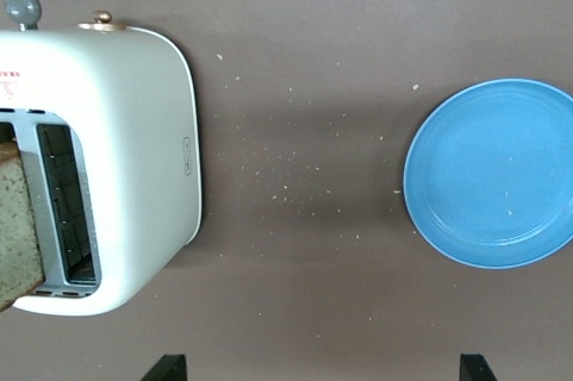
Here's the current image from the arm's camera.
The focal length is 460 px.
### If you covered the right half of this photo with your hand, would most of the toaster still be visible?
yes

### If the goal is to get the toaster farther from the photo's vertical midline, should I tap its right or left side?
right

